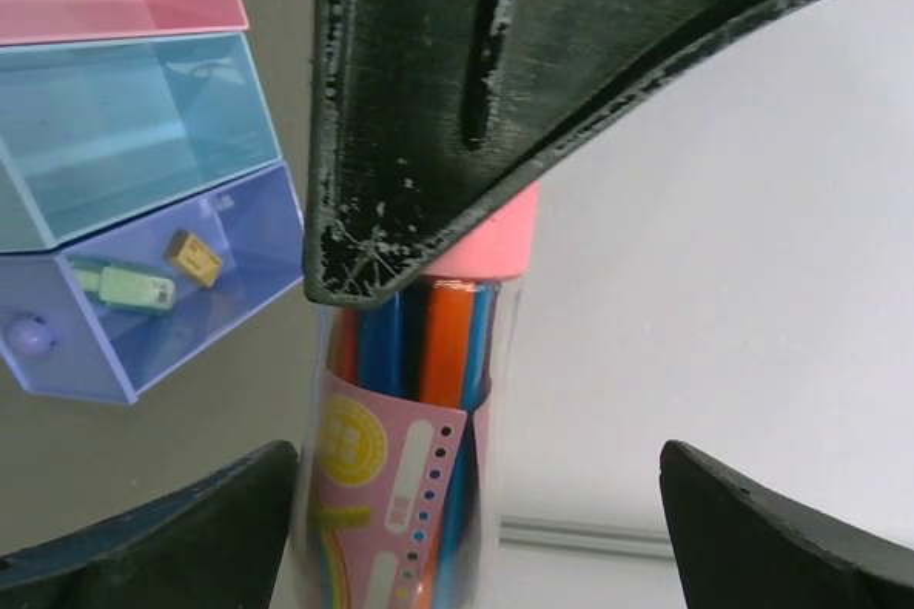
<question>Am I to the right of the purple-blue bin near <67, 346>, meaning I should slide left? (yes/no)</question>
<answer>yes</answer>
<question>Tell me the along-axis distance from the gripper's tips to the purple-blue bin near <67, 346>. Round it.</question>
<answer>0.11 meters</answer>
